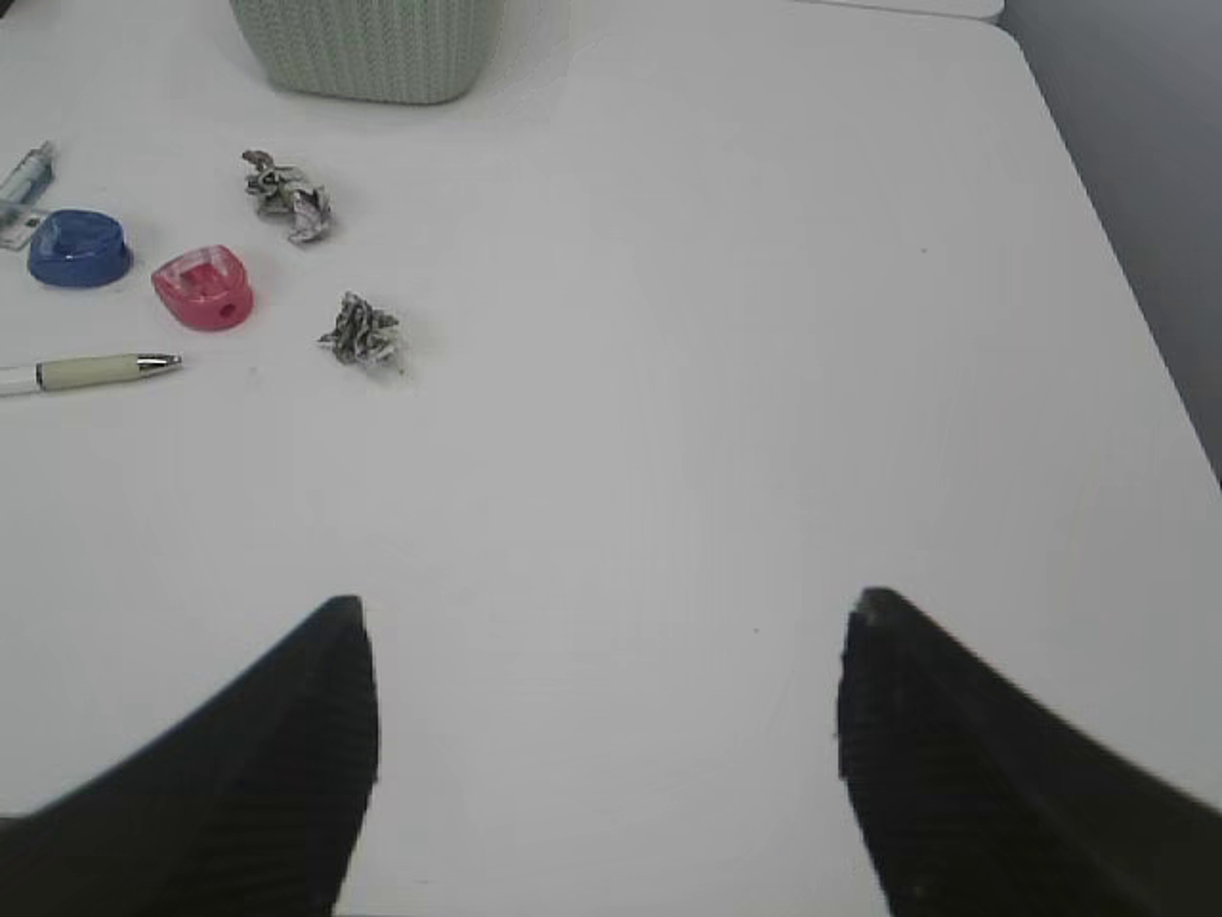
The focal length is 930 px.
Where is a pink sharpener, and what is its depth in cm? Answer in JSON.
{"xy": [201, 285], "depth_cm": 43.0}
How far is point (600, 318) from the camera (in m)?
0.465
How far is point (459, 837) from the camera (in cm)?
31.4
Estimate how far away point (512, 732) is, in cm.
33.7
